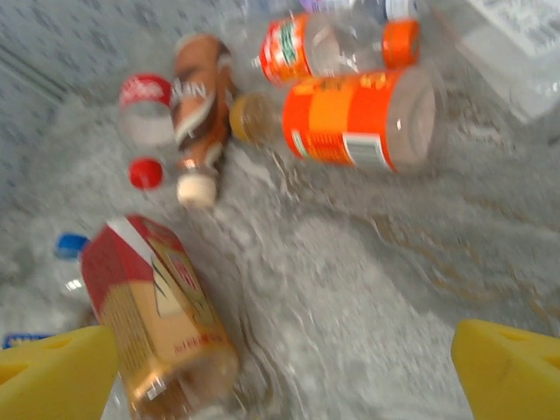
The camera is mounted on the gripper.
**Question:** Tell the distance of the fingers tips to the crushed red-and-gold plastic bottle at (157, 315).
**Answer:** About 0.132 metres

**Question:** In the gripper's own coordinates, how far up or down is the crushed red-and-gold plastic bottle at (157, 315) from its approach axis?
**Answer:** Down: 0.069 metres

